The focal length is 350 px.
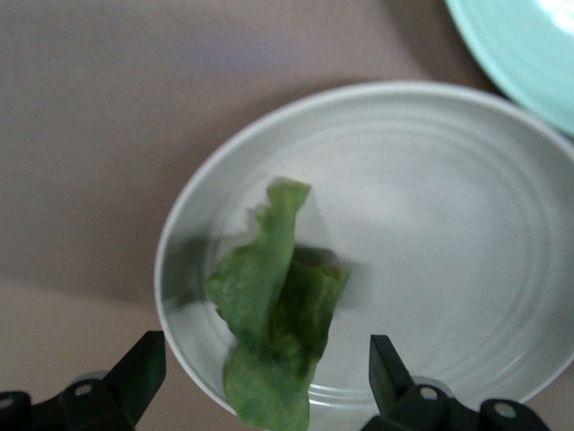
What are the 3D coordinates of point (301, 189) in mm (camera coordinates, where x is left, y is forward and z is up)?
(-5, 150, 13)

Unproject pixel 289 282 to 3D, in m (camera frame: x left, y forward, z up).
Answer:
(0.000, 0.157, -0.028)

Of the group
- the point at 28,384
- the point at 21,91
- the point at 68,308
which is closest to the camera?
the point at 21,91

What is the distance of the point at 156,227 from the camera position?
0.171m

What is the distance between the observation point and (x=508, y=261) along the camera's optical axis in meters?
0.161

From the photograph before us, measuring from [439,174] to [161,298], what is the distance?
13.2 cm

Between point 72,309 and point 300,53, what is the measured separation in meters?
0.183

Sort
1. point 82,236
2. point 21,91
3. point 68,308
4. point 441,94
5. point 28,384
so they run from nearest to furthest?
point 441,94, point 21,91, point 82,236, point 68,308, point 28,384

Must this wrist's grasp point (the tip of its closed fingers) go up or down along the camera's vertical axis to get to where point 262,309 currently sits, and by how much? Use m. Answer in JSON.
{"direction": "up", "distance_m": 0.023}

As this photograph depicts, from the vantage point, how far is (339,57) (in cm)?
13.6

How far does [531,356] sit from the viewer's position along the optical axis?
17.3 cm

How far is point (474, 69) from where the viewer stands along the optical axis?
0.446 ft

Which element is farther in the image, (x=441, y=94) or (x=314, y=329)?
(x=314, y=329)

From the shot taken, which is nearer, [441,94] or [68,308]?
[441,94]

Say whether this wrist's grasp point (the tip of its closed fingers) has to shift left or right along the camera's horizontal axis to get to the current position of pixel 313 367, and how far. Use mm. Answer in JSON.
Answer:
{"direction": "right", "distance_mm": 21}

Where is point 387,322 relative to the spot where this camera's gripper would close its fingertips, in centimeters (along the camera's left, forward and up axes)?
(-6.2, 1.9, 0.8)

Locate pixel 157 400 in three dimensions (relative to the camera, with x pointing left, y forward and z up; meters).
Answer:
(0.088, 0.228, -0.120)

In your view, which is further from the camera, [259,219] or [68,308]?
[68,308]

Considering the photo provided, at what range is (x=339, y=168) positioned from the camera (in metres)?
0.147

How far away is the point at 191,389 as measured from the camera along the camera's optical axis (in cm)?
22.2

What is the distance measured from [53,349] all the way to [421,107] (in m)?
0.242

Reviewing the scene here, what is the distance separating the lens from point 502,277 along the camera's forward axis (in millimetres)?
165

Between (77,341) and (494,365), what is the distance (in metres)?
0.237

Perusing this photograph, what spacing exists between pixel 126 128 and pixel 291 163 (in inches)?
2.89

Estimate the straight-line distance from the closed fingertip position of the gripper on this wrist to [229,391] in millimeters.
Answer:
38

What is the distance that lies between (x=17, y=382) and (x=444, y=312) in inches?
10.47

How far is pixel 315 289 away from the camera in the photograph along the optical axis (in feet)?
0.499
